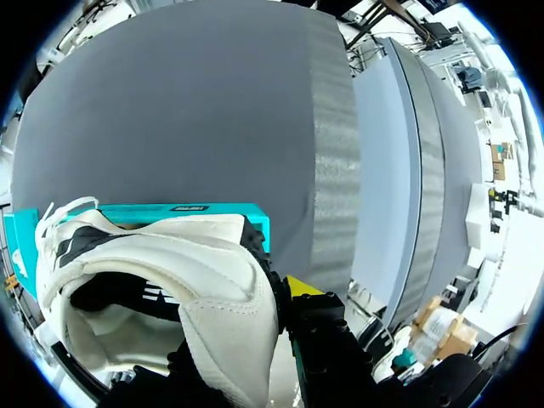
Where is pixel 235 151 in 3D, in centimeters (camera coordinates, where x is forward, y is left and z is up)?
(31.8, 6.6, 10.5)

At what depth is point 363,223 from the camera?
78.0 centimetres

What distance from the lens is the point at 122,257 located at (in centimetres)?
5.9

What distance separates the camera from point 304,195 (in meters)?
0.355

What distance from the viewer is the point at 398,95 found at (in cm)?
46.5

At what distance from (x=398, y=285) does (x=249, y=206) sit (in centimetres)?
66.8

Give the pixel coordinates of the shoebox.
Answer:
(171, 212)

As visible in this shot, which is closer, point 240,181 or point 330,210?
point 240,181

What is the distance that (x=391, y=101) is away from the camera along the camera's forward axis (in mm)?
511

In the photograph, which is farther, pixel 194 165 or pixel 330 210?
pixel 330 210

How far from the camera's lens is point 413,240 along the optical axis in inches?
19.12

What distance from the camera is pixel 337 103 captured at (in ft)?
1.145

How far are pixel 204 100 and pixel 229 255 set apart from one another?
33.6 centimetres

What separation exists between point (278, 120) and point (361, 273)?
802 millimetres

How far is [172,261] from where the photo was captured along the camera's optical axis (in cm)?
6.4

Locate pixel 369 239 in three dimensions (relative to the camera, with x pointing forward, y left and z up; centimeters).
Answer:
(73.6, -45.6, -14.3)

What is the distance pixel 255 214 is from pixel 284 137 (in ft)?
0.649
